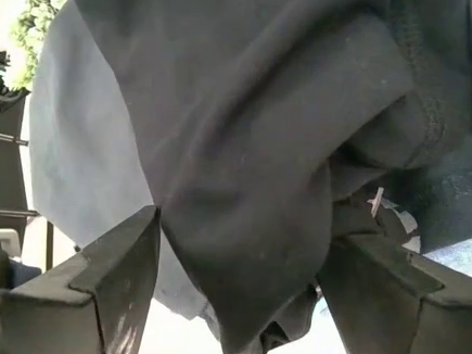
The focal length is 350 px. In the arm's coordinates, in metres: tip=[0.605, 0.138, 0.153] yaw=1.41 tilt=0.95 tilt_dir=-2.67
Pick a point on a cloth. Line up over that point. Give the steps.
Cloth: pixel (230, 249)
Spot straight below the gripper: (234, 222)
Offset right in the picture ≈ 0.007 m
Offset up in the picture ≈ -0.010 m
Picture right, in the arm's axes = (cos(yaw), sin(yaw)) = (cos(1.41), sin(1.41)) = (0.160, 0.987)
Picture up, in the arm's axes = (-sin(yaw), cos(yaw)) = (-0.987, 0.160)
Move = offset right · picture right + offset up · picture up = 0.007 · (0.160, 0.987) + (-0.010) · (-0.987, 0.160) = (0.011, 0.005) m
Target = tip + move = (0.605, 0.138) + (0.011, 0.005) = (0.616, 0.143) m
Length of the move = √(0.011² + 0.005²) = 0.012 m
Lined up before moving (within 0.02 m)? 0.012 < 0.02, so yes
